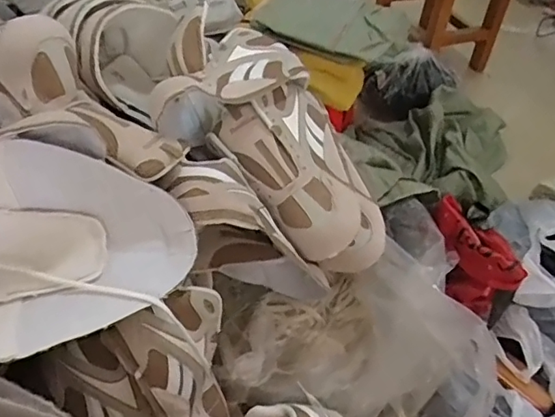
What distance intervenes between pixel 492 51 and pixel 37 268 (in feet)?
4.284

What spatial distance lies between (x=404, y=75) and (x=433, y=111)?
0.199 m

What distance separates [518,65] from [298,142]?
3.525ft

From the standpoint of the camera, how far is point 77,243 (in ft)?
1.605

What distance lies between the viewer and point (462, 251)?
0.699 m

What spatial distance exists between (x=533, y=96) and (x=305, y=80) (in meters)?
0.965

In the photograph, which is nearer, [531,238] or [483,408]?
[483,408]

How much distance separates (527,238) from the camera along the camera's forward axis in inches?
30.31

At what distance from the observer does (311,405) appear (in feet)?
2.038

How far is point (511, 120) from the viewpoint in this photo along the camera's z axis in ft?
4.528

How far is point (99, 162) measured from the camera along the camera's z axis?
0.472 m

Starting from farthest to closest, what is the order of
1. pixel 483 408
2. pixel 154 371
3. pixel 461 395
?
pixel 461 395 > pixel 483 408 > pixel 154 371

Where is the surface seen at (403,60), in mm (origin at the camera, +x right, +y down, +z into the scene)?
(292, -343, 1197)

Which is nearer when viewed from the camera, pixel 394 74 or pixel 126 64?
pixel 126 64

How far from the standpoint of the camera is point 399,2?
1585 millimetres

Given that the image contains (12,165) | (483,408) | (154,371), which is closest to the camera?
(12,165)

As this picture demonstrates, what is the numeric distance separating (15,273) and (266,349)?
316 millimetres

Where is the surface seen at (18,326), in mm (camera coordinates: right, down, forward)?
(-223, 102, 444)

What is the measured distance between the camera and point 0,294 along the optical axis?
1.520 feet

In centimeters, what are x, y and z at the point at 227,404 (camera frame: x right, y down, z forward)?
(-6.0, 23.3, 61.4)

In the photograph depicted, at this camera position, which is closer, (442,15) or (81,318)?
(81,318)

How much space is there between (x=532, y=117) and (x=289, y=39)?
2.575 ft

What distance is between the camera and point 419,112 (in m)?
1.094
